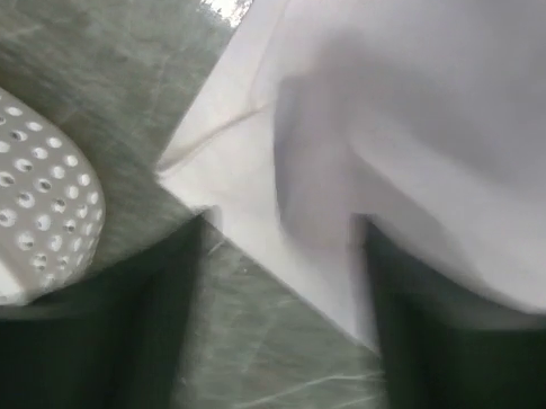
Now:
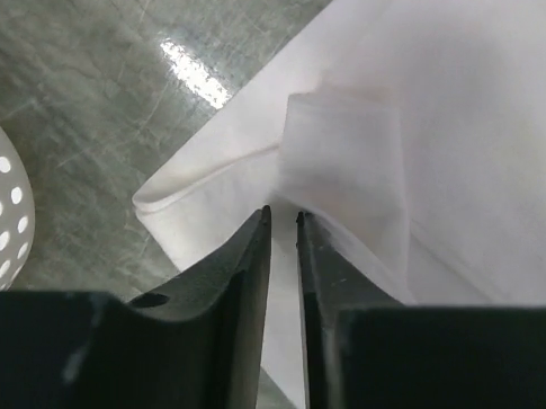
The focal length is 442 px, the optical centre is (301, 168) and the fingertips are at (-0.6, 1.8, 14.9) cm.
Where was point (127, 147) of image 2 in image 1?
[145, 130]
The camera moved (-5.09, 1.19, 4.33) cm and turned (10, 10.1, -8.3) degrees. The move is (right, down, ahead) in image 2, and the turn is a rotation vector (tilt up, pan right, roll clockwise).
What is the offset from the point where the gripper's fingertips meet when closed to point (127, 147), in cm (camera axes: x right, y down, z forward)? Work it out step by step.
Match in image 1: (145, 130)
Lens distortion: small
Without the rotation = (145, 130) rotated by (-10, -10.1, 8.3) degrees = (54, 177)
Shift in x = 54 - 127 = -73 px
Pixels from centre = 54 - 301 = -247 px
Depth = (focal length × move right - pixels from centre × move ahead) / shift = (442 × (-5.09) - (-247) × 4.33) / (-73) = (-2249.78 - (-1069.51)) / (-73) = -1180.27 / (-73) = 16.2 cm
Right of the camera = (x - centre x) × depth / focal length = (127 - 301) × 16.2 / 442 = -6.4 cm
Down from the camera = (y - centre y) × depth / focal length = (147 - 168) × 16.2 / 442 = -0.8 cm
From the fingertips = (right, down, depth) - fingertips = (-6.4, -0.8, 16.2) - (-0.6, 1.8, 14.9) = (-5.8, -2.6, 1.3) cm
Between the fingers? no
